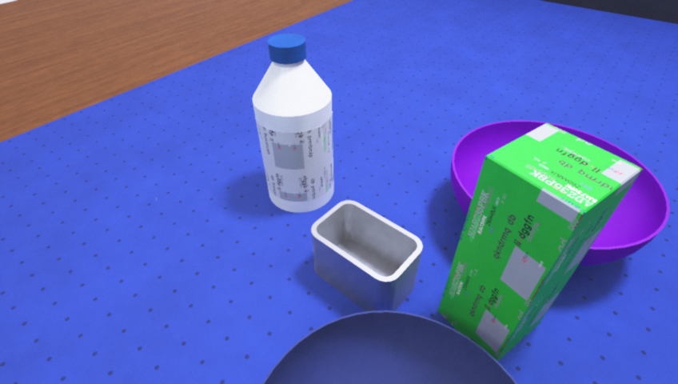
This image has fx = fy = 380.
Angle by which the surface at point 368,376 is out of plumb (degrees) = 48
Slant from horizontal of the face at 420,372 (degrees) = 44
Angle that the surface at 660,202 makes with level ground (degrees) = 87
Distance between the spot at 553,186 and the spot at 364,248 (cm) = 19
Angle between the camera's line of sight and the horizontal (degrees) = 42
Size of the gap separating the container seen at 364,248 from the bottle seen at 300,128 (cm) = 5
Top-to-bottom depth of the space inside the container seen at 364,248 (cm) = 5
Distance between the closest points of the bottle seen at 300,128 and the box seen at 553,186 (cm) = 15
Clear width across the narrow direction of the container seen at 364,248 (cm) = 4
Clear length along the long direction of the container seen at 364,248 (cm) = 7
